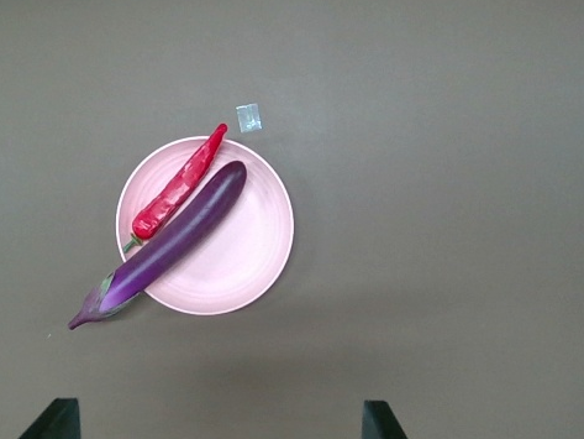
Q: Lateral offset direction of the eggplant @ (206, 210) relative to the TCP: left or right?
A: left
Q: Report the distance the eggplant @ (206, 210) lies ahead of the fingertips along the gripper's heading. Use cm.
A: about 34.4 cm
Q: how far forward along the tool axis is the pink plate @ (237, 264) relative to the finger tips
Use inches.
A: about 15.0 in
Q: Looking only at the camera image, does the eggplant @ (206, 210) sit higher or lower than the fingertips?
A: higher
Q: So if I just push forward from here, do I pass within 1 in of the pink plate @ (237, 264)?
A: yes
